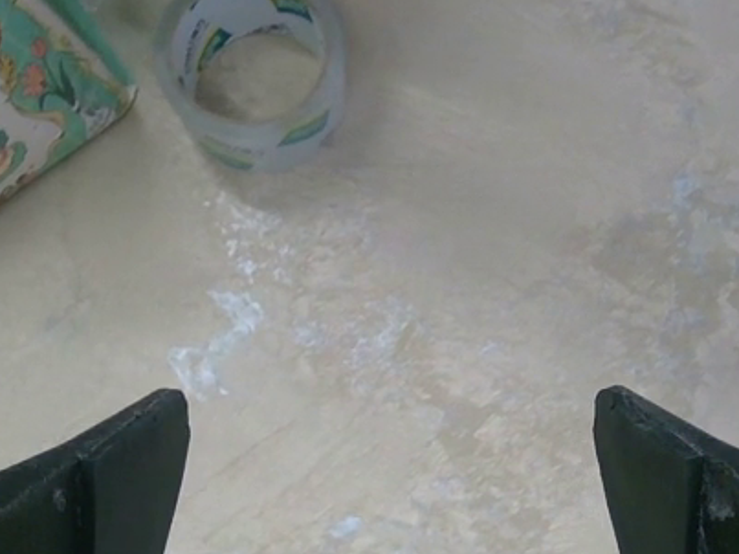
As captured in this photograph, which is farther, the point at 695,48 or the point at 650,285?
the point at 695,48

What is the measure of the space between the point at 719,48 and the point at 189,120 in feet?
0.986

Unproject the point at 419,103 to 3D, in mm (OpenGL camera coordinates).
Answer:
(28, 97, -411)

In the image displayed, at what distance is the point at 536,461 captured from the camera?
1.192 ft

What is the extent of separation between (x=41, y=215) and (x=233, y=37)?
5.71 inches

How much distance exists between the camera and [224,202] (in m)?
0.399

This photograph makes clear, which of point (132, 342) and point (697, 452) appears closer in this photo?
point (697, 452)

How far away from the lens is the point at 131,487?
118 mm

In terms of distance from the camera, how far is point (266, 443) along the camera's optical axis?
36.8cm

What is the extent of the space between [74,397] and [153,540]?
273 millimetres

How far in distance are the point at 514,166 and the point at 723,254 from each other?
12.4cm

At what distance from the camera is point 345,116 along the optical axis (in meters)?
0.409

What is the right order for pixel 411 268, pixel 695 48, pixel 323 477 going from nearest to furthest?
pixel 323 477 < pixel 411 268 < pixel 695 48

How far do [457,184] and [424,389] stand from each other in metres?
0.114

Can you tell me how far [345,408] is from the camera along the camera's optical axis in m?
0.372

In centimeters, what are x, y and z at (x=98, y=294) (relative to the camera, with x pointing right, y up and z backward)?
(-14.4, -1.0, -38.8)

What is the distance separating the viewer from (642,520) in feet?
0.389

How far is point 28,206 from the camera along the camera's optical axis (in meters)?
0.400

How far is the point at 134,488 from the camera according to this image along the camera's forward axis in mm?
120

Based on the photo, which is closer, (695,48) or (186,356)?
(186,356)

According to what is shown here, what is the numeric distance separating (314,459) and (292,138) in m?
0.163

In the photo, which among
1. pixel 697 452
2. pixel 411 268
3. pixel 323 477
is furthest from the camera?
pixel 411 268

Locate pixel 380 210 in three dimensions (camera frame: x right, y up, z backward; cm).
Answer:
(0.6, 3.6, -39.6)
